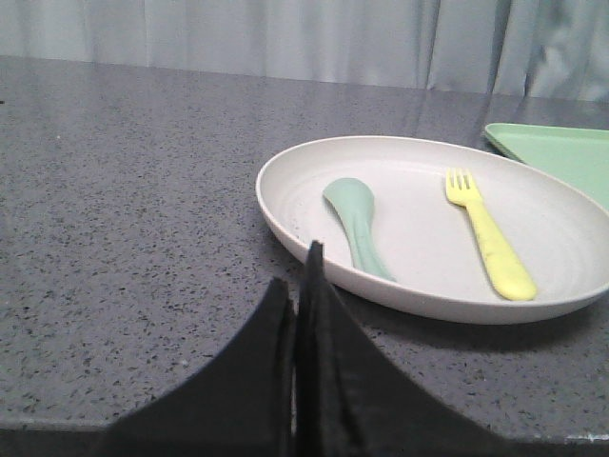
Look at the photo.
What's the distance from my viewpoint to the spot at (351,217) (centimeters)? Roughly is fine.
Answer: 31
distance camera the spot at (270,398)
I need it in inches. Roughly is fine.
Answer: 3
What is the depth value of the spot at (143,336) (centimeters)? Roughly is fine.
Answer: 21
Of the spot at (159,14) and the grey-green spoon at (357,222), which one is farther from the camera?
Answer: spot at (159,14)
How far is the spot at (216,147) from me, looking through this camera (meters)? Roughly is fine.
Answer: 0.44
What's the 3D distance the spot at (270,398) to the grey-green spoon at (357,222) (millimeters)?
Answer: 239
